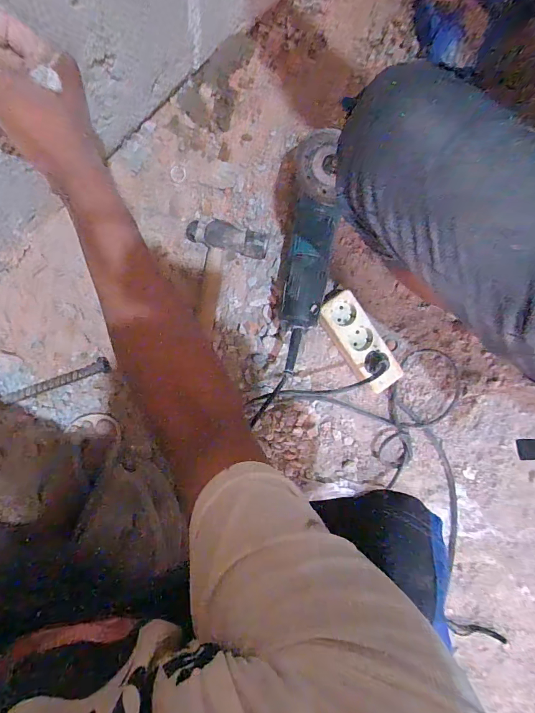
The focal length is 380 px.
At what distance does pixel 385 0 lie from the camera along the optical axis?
0.567 meters

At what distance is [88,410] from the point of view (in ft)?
2.019

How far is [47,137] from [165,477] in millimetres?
473

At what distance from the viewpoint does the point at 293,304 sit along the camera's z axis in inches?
21.07

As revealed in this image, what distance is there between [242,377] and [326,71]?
494 mm

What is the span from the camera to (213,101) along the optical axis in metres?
0.570

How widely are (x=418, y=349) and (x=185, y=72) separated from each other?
0.526m

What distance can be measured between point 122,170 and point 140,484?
47.3 cm

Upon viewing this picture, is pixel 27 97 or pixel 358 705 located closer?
pixel 358 705

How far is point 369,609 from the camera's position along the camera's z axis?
210mm

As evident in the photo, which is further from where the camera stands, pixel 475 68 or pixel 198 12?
pixel 475 68

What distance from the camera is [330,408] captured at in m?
0.621

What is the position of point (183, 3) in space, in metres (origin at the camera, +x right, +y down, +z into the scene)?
(-0.097, -0.408, 0.444)

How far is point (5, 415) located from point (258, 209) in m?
0.513

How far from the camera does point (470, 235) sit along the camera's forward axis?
50.1 centimetres

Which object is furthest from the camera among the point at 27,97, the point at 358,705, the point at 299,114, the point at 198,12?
the point at 299,114

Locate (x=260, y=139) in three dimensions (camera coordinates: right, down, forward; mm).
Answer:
(-10, -333, 588)

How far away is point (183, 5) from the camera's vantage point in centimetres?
44.4

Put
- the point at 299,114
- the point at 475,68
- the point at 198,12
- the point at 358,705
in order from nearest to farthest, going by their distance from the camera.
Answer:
the point at 358,705 → the point at 198,12 → the point at 475,68 → the point at 299,114

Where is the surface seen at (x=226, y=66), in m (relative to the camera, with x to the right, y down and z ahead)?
(-0.061, -0.426, 0.566)

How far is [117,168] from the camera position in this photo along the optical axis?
565 millimetres

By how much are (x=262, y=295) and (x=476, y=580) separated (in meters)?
0.567

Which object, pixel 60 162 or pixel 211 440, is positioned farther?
pixel 211 440
